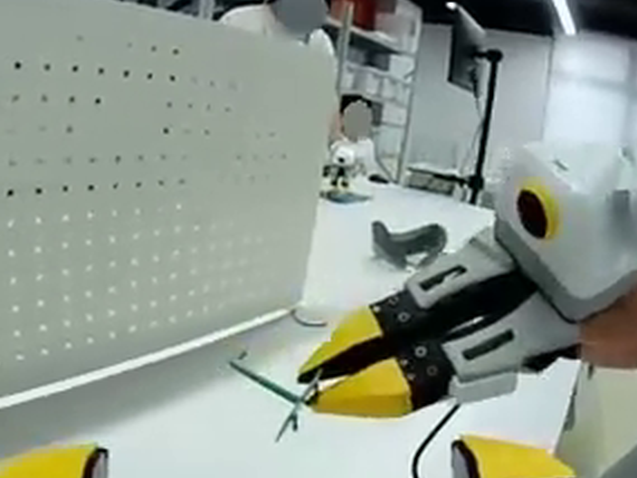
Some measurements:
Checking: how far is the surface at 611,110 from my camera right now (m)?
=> ~4.807 m
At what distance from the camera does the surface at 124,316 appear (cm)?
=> ~45.1 cm
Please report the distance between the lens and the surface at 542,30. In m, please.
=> ~5.146 m
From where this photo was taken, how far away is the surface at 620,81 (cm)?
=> ~467.2 cm
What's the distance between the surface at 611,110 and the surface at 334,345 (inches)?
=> ~237.3 in
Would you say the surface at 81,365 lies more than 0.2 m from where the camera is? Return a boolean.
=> True
